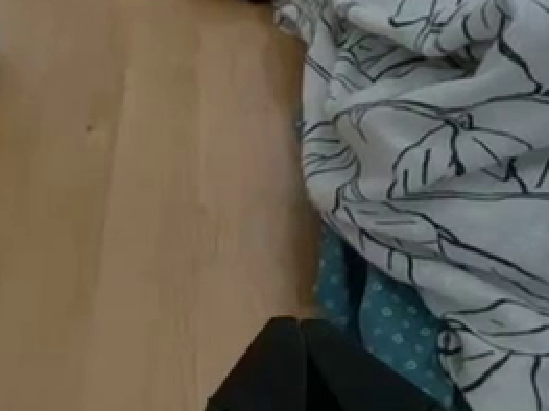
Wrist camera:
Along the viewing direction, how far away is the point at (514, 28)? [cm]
22.4 centimeters from the camera.
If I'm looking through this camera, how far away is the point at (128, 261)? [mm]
Somewhere near 266 millimeters.
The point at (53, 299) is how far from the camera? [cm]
Estimated at 25.1 centimeters.
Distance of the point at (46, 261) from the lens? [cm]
Approximately 26.2 centimeters.
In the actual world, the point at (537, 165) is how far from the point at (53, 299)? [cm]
Best guess: 17.9 centimeters.
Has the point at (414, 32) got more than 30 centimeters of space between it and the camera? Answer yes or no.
no
